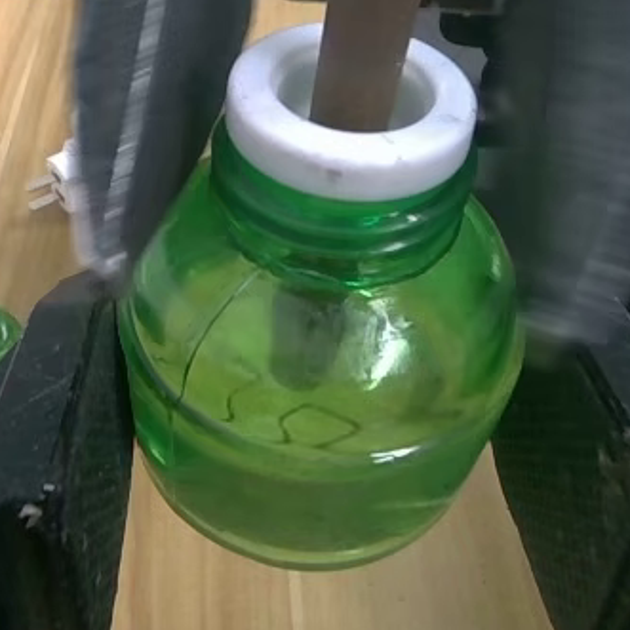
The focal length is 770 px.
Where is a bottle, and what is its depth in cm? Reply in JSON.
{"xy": [320, 330], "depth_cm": 6.5}
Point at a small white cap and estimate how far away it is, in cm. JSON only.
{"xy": [324, 162], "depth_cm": 5.9}
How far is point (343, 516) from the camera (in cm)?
7.5
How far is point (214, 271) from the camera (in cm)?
6.8
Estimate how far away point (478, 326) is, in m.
0.068
